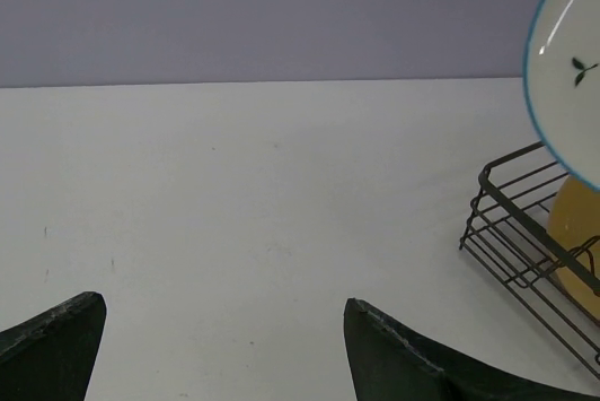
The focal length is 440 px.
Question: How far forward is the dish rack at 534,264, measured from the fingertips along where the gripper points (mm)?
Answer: Approximately 194 millimeters.

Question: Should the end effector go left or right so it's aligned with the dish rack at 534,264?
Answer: It's right for the dish rack at 534,264.

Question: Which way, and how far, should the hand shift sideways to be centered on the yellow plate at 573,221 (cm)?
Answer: 33.7 centimeters to the right, approximately.

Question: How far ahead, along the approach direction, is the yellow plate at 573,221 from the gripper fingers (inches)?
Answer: About 8.9 inches along the axis.

